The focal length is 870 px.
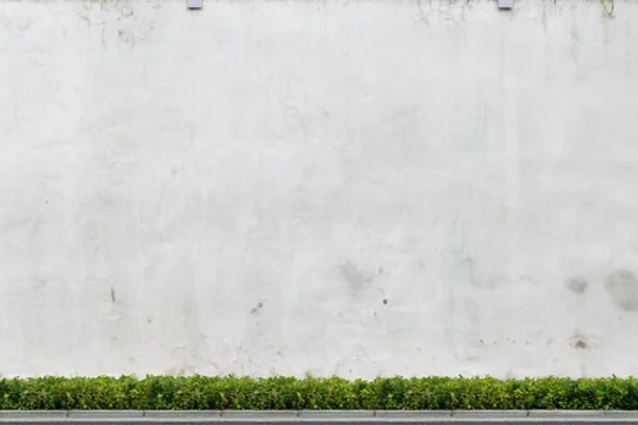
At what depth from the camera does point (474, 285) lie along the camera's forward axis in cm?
945

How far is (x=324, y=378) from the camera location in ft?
30.7

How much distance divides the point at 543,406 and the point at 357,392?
185cm

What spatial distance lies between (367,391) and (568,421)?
6.37ft

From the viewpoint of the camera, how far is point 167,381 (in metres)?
8.77

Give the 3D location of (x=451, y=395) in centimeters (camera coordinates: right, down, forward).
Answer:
(131, 181, 860)

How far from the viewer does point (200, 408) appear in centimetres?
855

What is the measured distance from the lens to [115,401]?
28.0ft

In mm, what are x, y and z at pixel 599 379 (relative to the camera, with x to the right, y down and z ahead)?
(2944, 1752, 9128)

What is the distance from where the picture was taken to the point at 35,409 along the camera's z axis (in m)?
8.52

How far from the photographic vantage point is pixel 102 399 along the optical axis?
855 cm

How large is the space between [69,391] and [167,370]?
1.17 metres

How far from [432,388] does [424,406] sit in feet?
0.69

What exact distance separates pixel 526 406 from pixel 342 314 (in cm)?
214

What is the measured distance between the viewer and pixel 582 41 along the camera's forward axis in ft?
31.3

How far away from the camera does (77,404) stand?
8.54 meters

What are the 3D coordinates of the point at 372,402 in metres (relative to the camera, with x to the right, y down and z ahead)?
(0.53, 1.88, 8.61)
